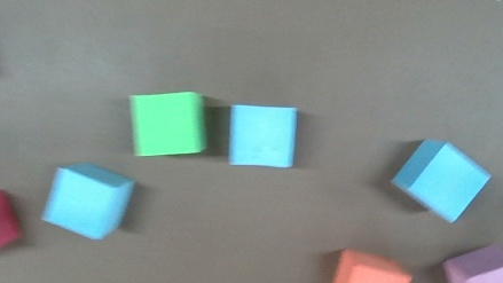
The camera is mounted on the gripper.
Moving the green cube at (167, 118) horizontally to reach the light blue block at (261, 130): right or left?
right
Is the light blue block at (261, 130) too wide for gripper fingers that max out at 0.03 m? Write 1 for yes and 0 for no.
1
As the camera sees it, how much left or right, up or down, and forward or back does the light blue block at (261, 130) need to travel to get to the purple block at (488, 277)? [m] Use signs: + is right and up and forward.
[0.245, -0.154, 0.031]
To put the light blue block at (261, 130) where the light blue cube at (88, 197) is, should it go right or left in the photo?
left
